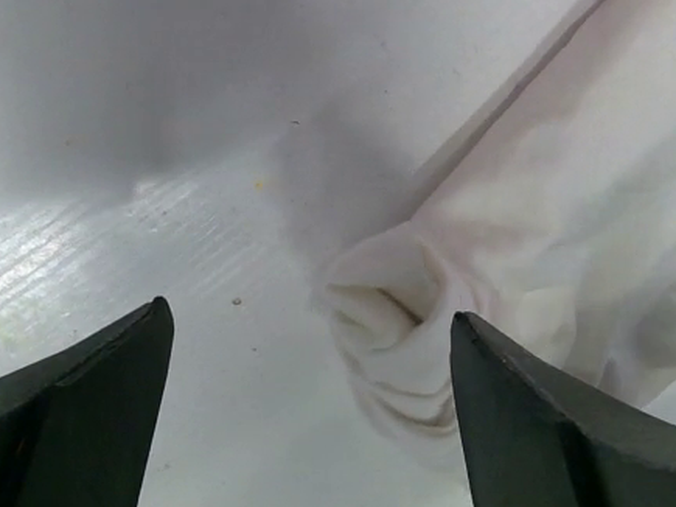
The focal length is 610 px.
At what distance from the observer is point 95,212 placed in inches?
6.87

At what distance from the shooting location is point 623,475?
6.2 cm

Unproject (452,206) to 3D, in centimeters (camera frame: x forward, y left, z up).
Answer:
(21.9, -4.1, 1.7)

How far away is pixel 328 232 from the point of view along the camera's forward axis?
0.209m

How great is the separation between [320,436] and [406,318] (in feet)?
0.213

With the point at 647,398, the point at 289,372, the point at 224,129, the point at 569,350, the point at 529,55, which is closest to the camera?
the point at 224,129

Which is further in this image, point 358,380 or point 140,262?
point 358,380

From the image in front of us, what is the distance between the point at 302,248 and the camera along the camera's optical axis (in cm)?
20.8

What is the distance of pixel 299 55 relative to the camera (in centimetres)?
17.6

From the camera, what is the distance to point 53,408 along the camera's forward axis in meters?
0.088

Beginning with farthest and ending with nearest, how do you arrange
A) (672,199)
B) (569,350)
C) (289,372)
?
(569,350)
(672,199)
(289,372)

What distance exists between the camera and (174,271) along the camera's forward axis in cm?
19.4

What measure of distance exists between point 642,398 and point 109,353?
0.324m

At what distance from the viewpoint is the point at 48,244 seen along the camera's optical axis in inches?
6.84

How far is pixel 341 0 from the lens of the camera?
0.173 meters

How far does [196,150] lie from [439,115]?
81 millimetres

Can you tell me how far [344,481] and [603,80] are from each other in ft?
0.656

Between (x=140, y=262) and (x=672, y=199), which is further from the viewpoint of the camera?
(x=672, y=199)

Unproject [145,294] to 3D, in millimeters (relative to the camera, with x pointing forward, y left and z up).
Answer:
(193, 61, -13)

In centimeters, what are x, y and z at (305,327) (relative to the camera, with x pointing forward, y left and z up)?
(22.6, 1.2, -2.7)

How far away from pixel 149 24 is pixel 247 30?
26 mm

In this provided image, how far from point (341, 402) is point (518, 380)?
16.2 cm

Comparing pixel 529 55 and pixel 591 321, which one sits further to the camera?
pixel 591 321
